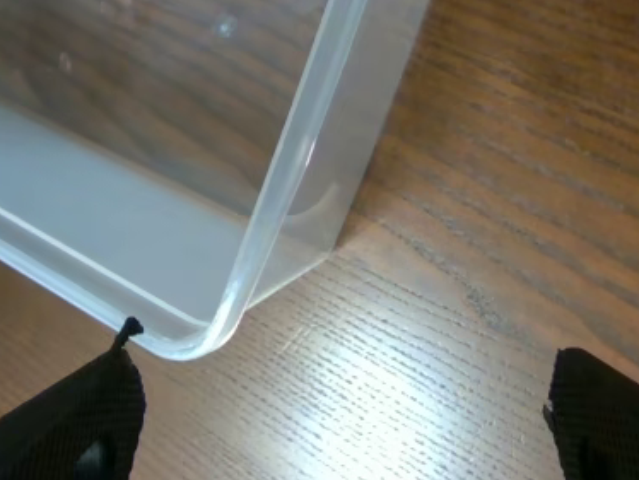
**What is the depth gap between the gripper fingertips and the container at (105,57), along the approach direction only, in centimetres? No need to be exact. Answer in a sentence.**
The forward distance from the fingertips along the gripper's axis to the container at (105,57) is 21 centimetres.

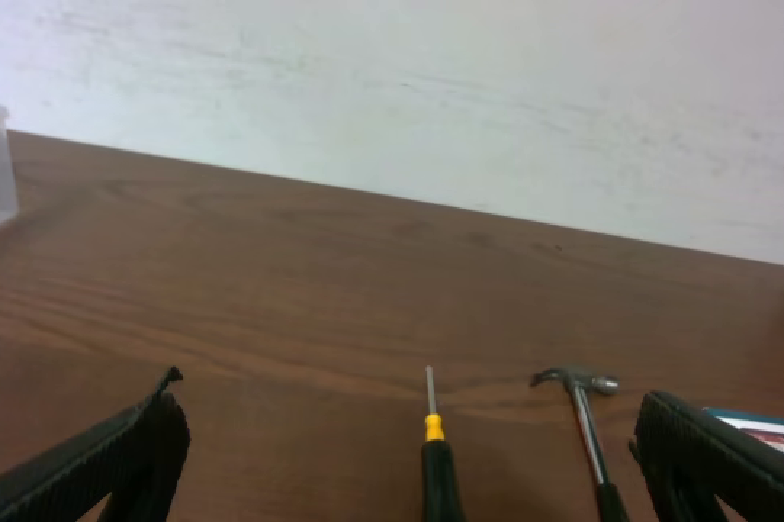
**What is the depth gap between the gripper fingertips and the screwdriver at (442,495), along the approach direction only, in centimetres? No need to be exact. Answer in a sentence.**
The forward distance from the fingertips along the gripper's axis to the screwdriver at (442,495) is 10 centimetres.

